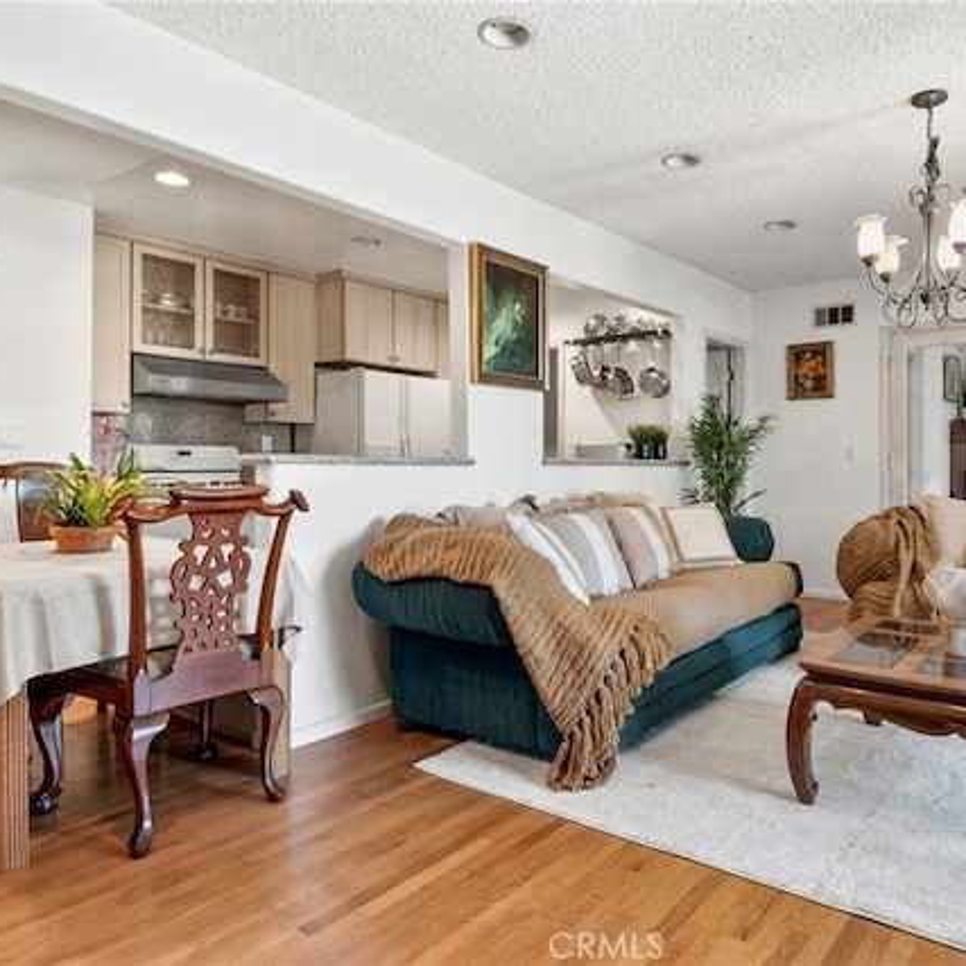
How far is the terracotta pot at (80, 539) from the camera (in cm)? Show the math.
Edge pixels: (50, 535), (119, 534)
Physical size ≈ 22.2 cm
Apparent size = sqrt((119 - 50)^2 + (535 - 534)^2) = 69 px
Focal length ≈ 800 px
Depth = focal length * physical size / apparent size = 800 * 22.2 / 69 = 257.4 cm
